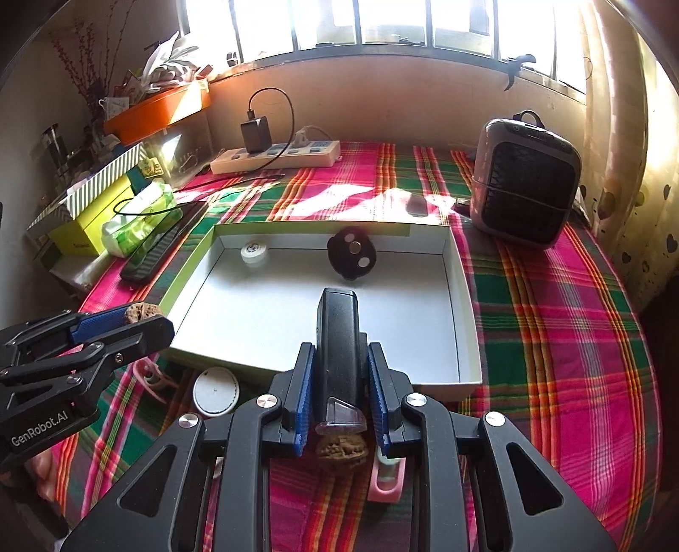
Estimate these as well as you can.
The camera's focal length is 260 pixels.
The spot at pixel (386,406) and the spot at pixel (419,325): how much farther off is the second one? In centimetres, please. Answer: ~11.8 centimetres
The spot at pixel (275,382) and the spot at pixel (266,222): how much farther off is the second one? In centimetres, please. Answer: ~15.1 centimetres
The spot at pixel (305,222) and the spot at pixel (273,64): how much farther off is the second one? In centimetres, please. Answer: ~17.1 centimetres
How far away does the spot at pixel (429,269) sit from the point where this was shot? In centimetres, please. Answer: ~23.0 centimetres
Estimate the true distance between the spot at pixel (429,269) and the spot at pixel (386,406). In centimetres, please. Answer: ~17.7 centimetres
